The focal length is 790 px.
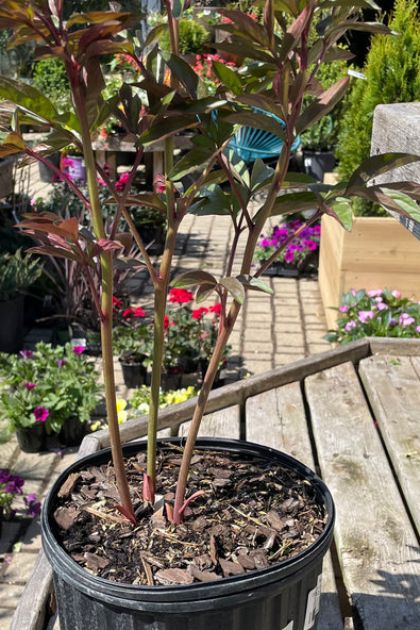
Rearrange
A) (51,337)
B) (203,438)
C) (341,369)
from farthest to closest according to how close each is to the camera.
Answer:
(51,337) → (341,369) → (203,438)

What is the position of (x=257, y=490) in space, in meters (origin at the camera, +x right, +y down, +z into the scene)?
(0.08, 0.31, 1.39)

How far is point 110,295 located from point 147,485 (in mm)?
365

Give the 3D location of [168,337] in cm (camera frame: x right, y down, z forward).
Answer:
(-22, 12, 416)

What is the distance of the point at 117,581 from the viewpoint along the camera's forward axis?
1.12 metres

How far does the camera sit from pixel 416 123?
121 centimetres

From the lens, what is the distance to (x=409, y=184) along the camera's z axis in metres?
1.08

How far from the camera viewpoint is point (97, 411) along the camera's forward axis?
3.96 meters

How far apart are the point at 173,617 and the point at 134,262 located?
602mm

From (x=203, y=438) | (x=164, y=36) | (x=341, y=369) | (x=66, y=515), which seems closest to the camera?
(x=164, y=36)

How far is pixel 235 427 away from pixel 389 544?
66 cm

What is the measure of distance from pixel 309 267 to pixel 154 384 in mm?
5085

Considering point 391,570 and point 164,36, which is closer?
point 164,36

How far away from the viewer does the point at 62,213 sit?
19.1ft

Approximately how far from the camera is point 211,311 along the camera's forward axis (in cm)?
436

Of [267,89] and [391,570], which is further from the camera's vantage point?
[391,570]

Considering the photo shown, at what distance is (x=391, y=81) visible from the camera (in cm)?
487

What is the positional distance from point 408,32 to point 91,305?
8.17ft

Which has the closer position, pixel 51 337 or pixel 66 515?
pixel 66 515

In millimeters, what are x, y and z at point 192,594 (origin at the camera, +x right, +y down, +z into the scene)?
(-23, 379, 1065)

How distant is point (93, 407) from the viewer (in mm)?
3643

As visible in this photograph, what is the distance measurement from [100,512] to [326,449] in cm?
111

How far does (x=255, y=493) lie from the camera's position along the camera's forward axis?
138 cm
